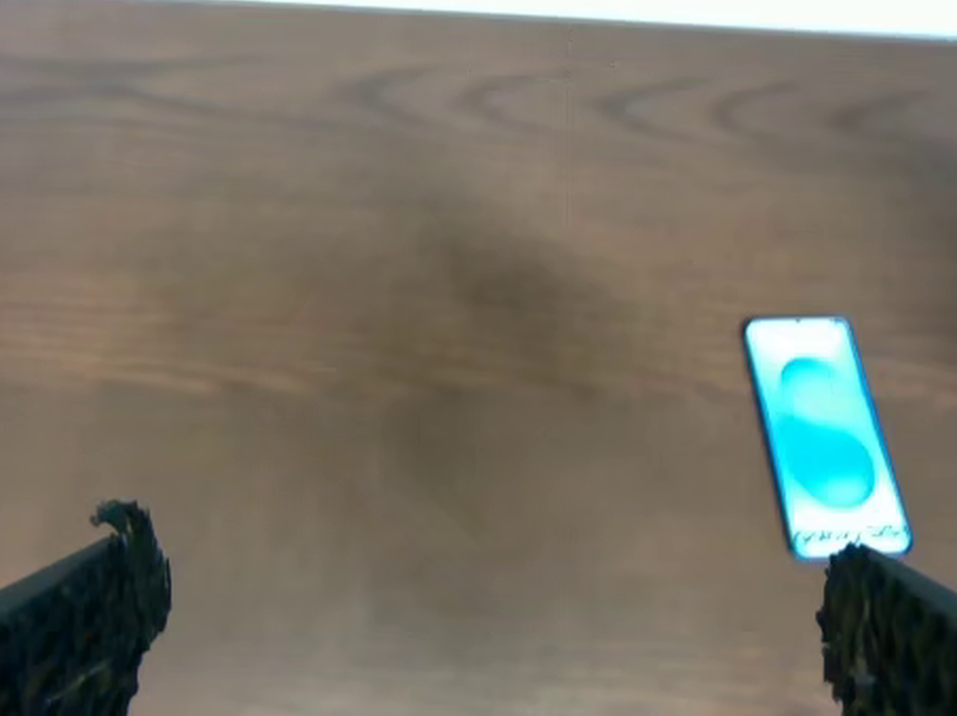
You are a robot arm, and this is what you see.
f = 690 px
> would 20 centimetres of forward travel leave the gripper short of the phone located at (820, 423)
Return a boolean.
True
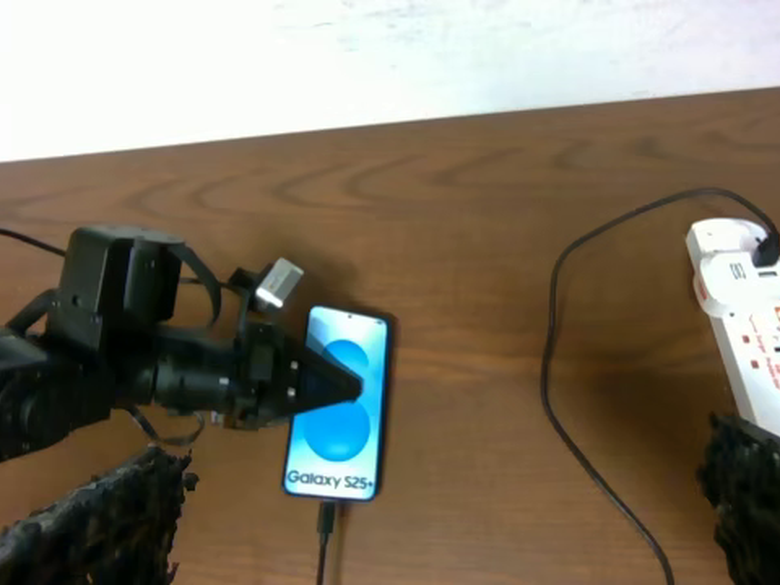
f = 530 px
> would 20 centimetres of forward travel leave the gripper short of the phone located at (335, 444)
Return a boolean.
True
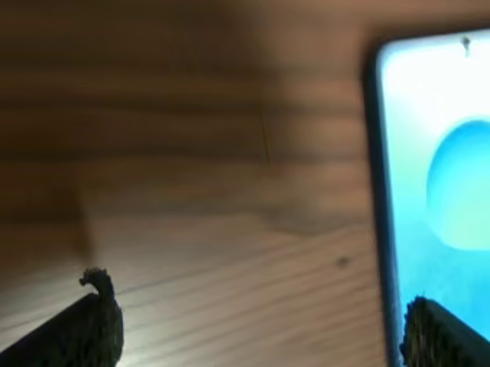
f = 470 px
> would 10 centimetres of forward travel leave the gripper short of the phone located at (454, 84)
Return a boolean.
False
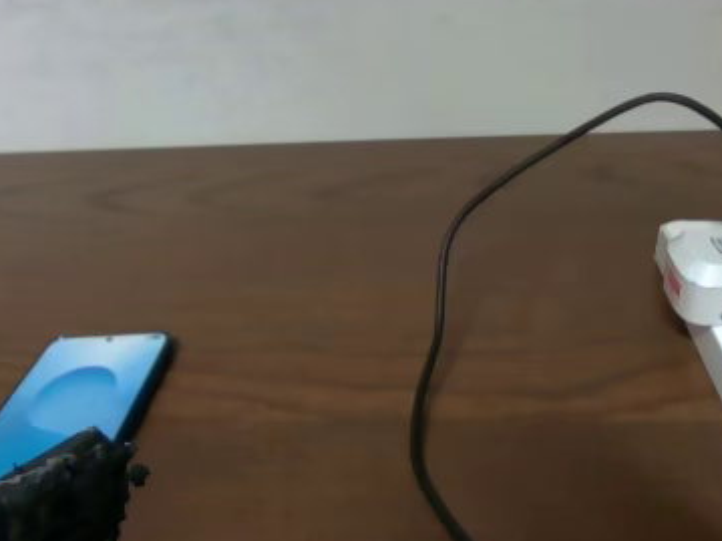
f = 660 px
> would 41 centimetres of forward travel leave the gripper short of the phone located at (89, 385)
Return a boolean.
False
